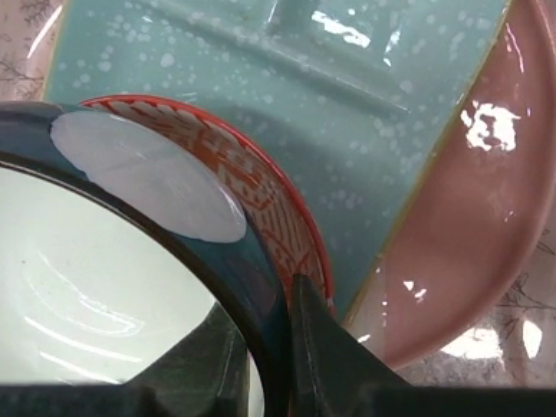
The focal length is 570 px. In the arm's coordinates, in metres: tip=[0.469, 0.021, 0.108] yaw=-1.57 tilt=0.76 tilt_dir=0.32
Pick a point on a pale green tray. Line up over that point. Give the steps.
Pale green tray: pixel (306, 7)
Where the gripper would land: (319, 245)
Error right in the picture ~ -0.004 m
Error up in the picture ~ 0.080 m
Picture right, in the arm's axes = (cos(yaw), sin(yaw)) = (cos(-1.57), sin(-1.57)) = (0.001, -1.000)
Picture up, in the arm's axes = (-sin(yaw), cos(yaw)) = (1.000, 0.001)
Move = error right * picture right + error up * picture up = -0.004 * (0.001, -1.000) + 0.080 * (1.000, 0.001) = (0.080, 0.004) m
Goal = tip + move = (0.469, 0.021) + (0.080, 0.004) = (0.549, 0.025) m
Length of the move = sqrt(0.080**2 + 0.004**2) = 0.080 m
Lined up already (within 0.02 m)? 0.080 >= 0.02, so no
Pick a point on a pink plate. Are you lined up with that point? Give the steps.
Pink plate: pixel (479, 225)
Where the gripper would land: (319, 245)
Error right in the picture ~ 0.055 m
Error up in the picture ~ 0.005 m
Picture right, in the arm's axes = (cos(yaw), sin(yaw)) = (cos(-1.57), sin(-1.57)) = (0.001, -1.000)
Picture up, in the arm's axes = (-sin(yaw), cos(yaw)) = (1.000, 0.001)
Move = error right * picture right + error up * picture up = 0.055 * (0.001, -1.000) + 0.005 * (1.000, 0.001) = (0.005, -0.055) m
Goal = tip + move = (0.469, 0.021) + (0.005, -0.055) = (0.474, -0.034) m
Length of the move = sqrt(0.005**2 + (-0.055)**2) = 0.055 m
Lined up (within 0.02 m)? 0.055 >= 0.02, so no
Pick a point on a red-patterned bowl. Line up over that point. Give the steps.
Red-patterned bowl: pixel (250, 187)
Where the gripper would land: (319, 245)
Error right in the picture ~ -0.007 m
Error up in the picture ~ 0.026 m
Picture right, in the arm's axes = (cos(yaw), sin(yaw)) = (cos(-1.57), sin(-1.57)) = (0.001, -1.000)
Picture up, in the arm's axes = (-sin(yaw), cos(yaw)) = (1.000, 0.001)
Move = error right * picture right + error up * picture up = -0.007 * (0.001, -1.000) + 0.026 * (1.000, 0.001) = (0.026, 0.007) m
Goal = tip + move = (0.469, 0.021) + (0.026, 0.007) = (0.495, 0.028) m
Length of the move = sqrt(0.026**2 + 0.007**2) = 0.027 m
Lined up already (within 0.02 m)? 0.027 >= 0.02, so no
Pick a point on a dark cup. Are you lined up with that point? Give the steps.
Dark cup: pixel (33, 281)
Where the gripper would land: (319, 245)
Error right in the picture ~ -0.063 m
Error up in the picture ~ 0.001 m
Picture right, in the arm's axes = (cos(yaw), sin(yaw)) = (cos(-1.57), sin(-1.57)) = (0.001, -1.000)
Picture up, in the arm's axes = (-sin(yaw), cos(yaw)) = (1.000, 0.001)
Move = error right * picture right + error up * picture up = -0.063 * (0.001, -1.000) + 0.001 * (1.000, 0.001) = (0.001, 0.063) m
Goal = tip + move = (0.469, 0.021) + (0.001, 0.063) = (0.470, 0.084) m
Length of the move = sqrt(0.001**2 + 0.063**2) = 0.063 m
Lined up (within 0.02 m)? 0.063 >= 0.02, so no
